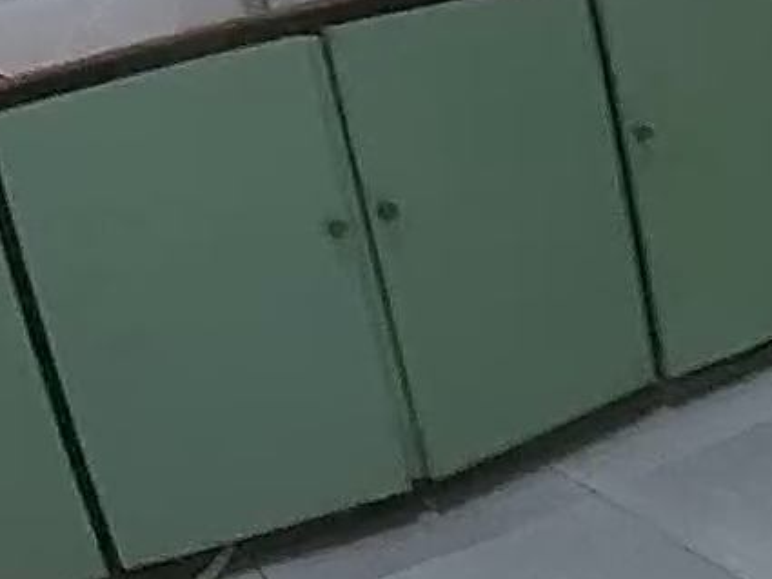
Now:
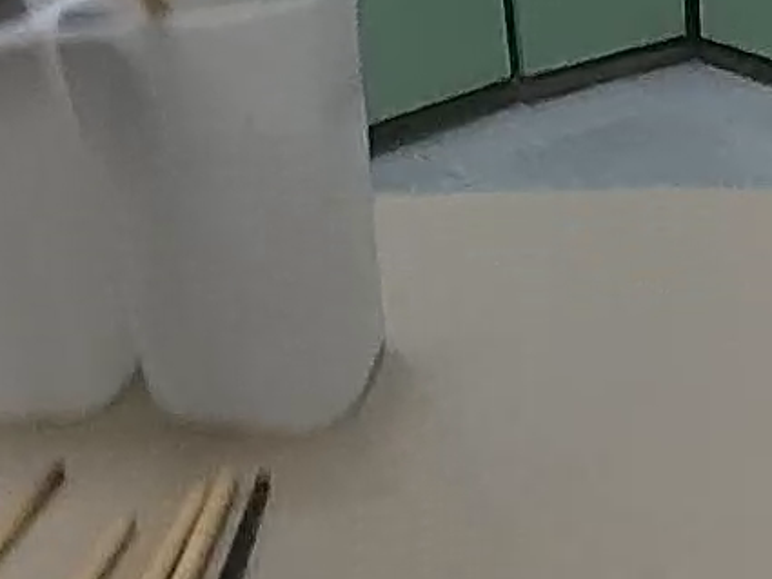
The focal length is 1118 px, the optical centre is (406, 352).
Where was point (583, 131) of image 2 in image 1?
[735, 436]
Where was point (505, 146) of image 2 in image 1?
[653, 459]
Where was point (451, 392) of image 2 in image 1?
out of view
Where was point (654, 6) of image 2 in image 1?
out of view
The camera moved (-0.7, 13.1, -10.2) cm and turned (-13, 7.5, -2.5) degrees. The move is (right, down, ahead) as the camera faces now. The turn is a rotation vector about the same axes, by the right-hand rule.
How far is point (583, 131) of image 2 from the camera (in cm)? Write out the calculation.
Match in image 1: (735, 436)
Lens distortion: too large to triangulate
Estimated depth ≈ 187.6 cm
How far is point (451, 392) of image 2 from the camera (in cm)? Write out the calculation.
Match in image 1: out of view, so can't triangulate
Estimated depth ≈ 32.3 cm
